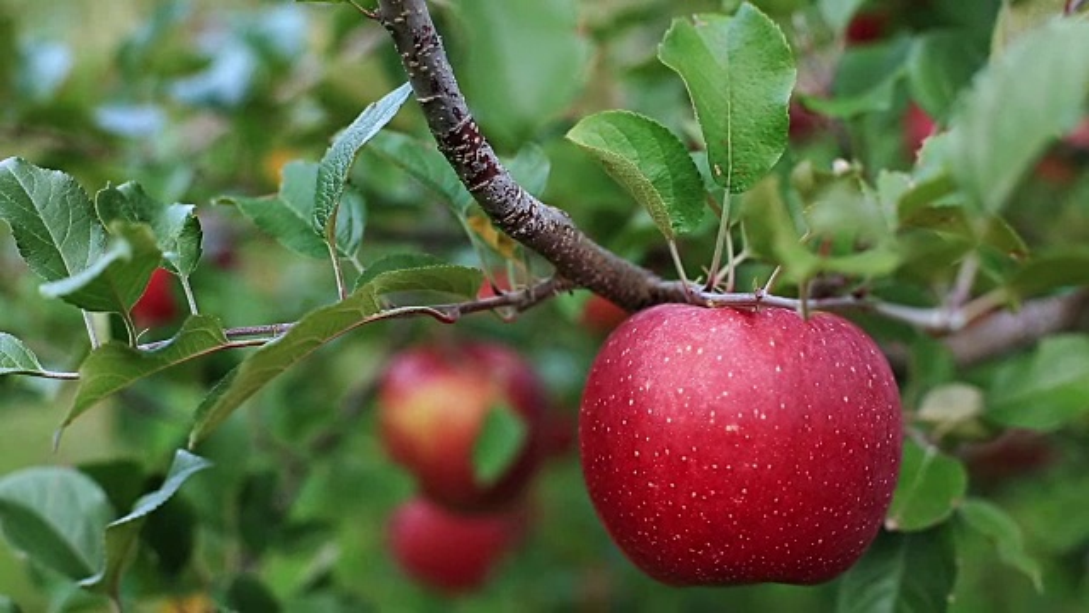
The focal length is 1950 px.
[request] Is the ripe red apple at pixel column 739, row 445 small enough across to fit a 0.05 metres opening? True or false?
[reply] False
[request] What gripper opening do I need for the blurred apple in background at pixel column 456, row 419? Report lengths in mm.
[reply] Close to 74 millimetres.
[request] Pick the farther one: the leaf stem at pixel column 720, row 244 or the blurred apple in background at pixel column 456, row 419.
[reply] That would be the blurred apple in background.
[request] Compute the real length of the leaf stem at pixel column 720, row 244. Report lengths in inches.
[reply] Probably 1.0 inches.
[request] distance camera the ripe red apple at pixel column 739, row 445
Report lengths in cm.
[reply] The ripe red apple at pixel column 739, row 445 sits about 45.4 centimetres away.
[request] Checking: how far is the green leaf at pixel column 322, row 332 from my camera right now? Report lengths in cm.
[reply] About 44.1 centimetres.
